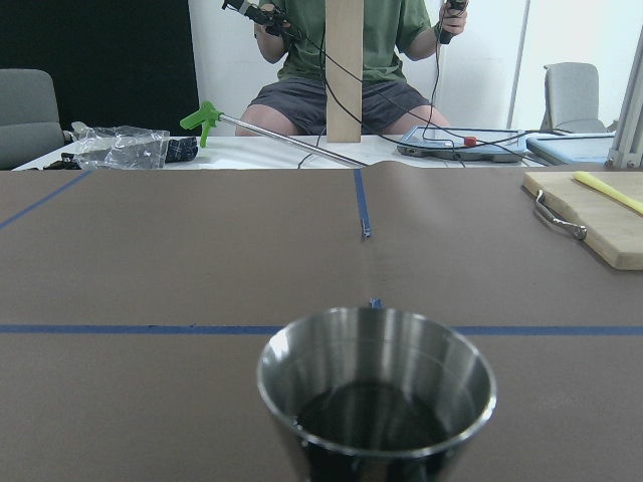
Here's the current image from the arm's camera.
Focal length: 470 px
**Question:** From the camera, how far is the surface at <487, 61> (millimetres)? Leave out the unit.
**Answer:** 2448

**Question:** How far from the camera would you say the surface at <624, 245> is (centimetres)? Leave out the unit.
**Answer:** 40.9

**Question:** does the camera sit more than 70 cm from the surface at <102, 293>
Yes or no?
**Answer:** no

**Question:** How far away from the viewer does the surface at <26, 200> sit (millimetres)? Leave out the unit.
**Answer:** 596

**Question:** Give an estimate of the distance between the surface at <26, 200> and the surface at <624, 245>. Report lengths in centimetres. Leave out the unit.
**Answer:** 67.2

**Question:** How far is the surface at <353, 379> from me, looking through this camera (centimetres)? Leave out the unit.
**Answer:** 23.6

